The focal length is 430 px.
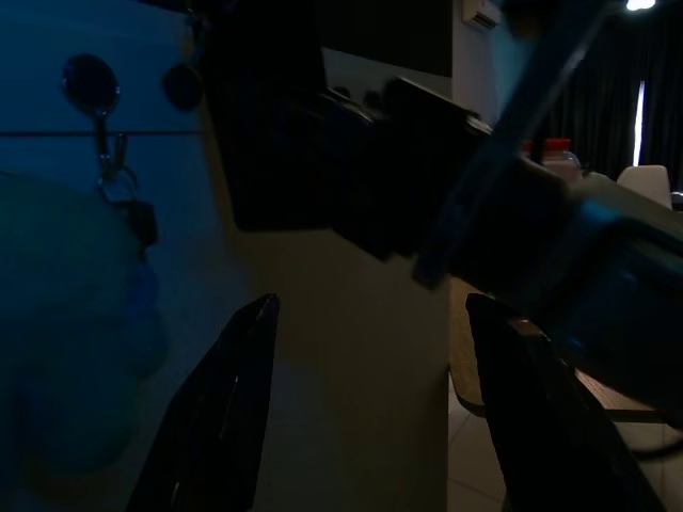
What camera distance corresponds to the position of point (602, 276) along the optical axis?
0.11 metres

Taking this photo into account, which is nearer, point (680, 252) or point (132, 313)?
point (680, 252)

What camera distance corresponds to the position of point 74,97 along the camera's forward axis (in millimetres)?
151

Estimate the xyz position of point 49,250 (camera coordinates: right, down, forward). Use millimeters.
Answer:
(-77, -3, 112)

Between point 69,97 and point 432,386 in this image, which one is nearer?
point 69,97

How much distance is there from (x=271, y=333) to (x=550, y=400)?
0.203 ft

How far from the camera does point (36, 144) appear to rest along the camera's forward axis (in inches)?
5.70

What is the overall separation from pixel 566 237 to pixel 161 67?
16.6cm

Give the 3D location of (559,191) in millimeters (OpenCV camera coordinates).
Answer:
(61, -19, 118)

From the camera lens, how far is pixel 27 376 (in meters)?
0.11

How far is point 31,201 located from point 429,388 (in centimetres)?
45.1

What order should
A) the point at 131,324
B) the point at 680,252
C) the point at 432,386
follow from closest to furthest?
the point at 680,252, the point at 131,324, the point at 432,386

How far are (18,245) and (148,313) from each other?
1.62 inches

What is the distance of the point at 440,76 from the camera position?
390mm

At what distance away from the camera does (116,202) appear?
0.17m

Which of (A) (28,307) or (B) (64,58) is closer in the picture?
(A) (28,307)

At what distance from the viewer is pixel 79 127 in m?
0.15

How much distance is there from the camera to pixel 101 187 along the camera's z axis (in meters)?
0.16

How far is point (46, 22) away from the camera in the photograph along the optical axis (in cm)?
14.3

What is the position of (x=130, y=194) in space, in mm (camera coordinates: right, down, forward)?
(-86, -27, 174)

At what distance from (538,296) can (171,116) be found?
0.525 feet

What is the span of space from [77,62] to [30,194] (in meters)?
0.06

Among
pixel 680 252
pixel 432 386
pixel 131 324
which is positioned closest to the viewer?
pixel 680 252
